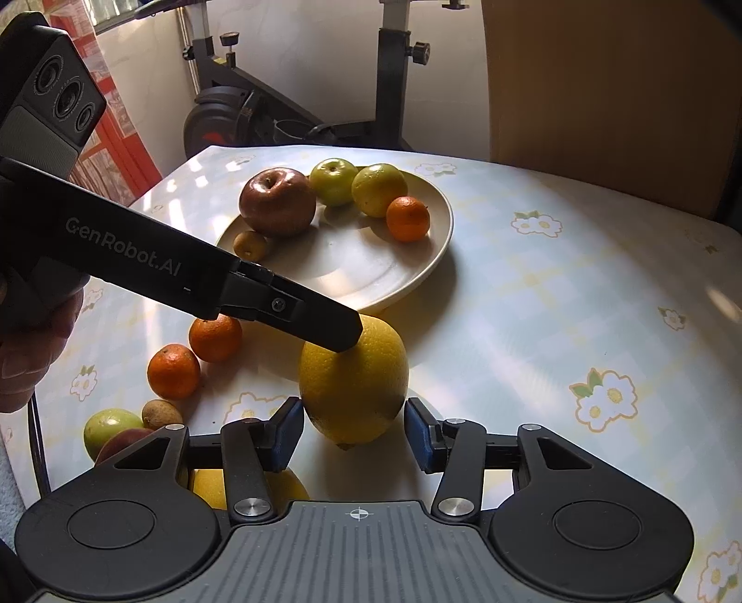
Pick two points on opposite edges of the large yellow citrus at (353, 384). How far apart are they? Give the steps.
Physical size ≈ 4.6 cm
Endpoints: (305, 408), (406, 358)
Size in the image = √((406 − 305)² + (408 − 358)²) = 113 px
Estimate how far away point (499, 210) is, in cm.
28.1
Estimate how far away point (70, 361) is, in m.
0.28
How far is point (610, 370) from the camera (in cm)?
16.7
